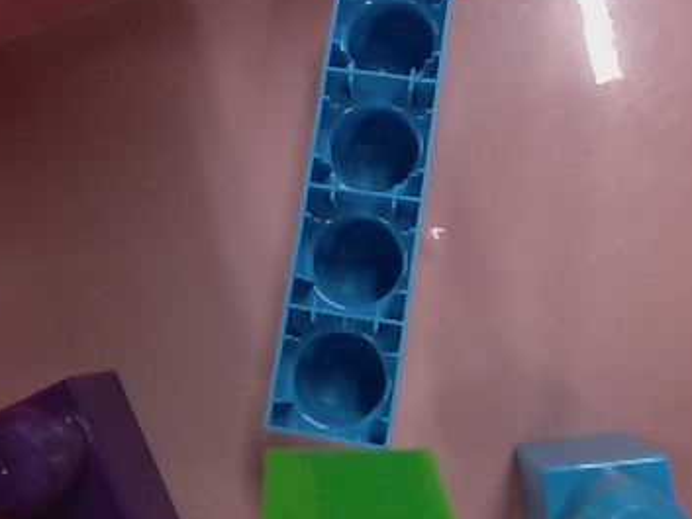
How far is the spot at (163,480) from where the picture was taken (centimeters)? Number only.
27.0
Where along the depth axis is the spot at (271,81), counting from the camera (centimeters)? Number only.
28.1
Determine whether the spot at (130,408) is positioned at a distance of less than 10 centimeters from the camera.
No
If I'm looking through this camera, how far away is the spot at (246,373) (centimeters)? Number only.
27.3
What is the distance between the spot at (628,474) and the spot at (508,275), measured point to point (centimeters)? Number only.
6.9
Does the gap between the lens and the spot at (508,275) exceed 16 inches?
No
